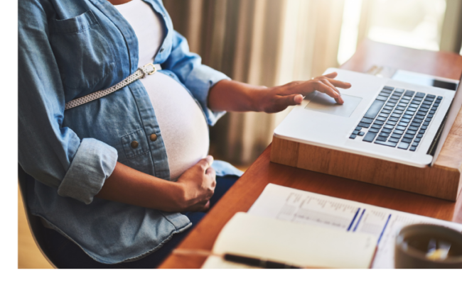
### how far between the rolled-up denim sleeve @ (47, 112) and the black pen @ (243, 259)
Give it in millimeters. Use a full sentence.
Measured point to point, the rolled-up denim sleeve @ (47, 112) and the black pen @ (243, 259) are 372 millimeters apart.

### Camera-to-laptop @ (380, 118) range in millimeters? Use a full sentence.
The laptop @ (380, 118) appears at a camera distance of 938 millimeters.

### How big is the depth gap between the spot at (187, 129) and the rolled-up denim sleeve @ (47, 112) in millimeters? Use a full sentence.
Depth-wise, the spot at (187, 129) exceeds the rolled-up denim sleeve @ (47, 112) by 212 millimeters.

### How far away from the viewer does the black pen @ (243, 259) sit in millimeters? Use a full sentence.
From where the picture was taken, the black pen @ (243, 259) is about 677 millimeters away.

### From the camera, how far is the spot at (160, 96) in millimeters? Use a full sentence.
Seen from the camera, the spot at (160, 96) lies at a depth of 1073 millimeters.

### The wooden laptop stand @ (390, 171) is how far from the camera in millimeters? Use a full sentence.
The camera sees the wooden laptop stand @ (390, 171) at a depth of 834 millimeters.

